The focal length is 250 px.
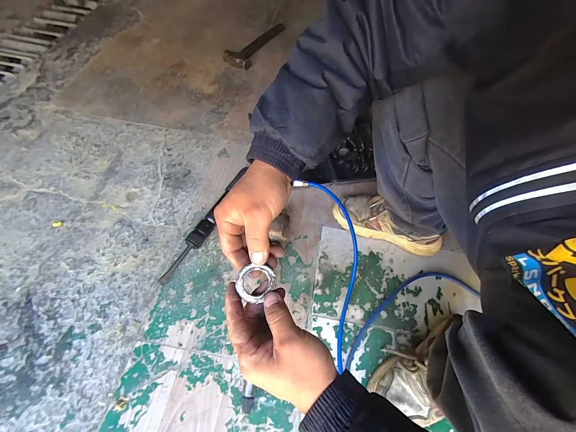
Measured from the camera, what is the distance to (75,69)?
1031 mm

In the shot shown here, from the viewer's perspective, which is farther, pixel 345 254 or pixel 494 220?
pixel 345 254

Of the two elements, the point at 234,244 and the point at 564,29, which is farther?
the point at 234,244

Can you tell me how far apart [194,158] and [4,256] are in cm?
51.8

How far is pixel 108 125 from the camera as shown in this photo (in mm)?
854

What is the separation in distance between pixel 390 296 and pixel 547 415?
476mm

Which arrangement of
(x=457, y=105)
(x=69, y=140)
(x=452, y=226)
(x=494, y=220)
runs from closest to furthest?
(x=494, y=220) < (x=457, y=105) < (x=452, y=226) < (x=69, y=140)

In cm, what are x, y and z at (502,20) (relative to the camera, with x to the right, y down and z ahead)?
(17.3, -15.8, 20.2)

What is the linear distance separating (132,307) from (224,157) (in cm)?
47.8

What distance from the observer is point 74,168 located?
0.752m

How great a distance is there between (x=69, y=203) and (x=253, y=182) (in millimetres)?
696

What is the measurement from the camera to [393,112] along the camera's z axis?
0.337 m

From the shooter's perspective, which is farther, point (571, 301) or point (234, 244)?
point (234, 244)

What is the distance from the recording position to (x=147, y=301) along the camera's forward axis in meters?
0.563

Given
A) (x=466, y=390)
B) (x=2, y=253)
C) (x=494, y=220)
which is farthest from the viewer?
(x=2, y=253)

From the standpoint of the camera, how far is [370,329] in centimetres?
55.8

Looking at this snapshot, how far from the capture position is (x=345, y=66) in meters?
0.278

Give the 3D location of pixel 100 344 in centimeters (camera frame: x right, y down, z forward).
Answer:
(-39.1, 26.8, 51.8)

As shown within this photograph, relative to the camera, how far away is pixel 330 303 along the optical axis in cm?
58.7

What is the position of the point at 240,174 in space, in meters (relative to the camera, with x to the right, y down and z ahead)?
(-0.136, -0.120, 0.714)

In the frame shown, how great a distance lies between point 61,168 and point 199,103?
0.480m

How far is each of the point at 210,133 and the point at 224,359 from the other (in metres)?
0.678

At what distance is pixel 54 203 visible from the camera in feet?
2.257
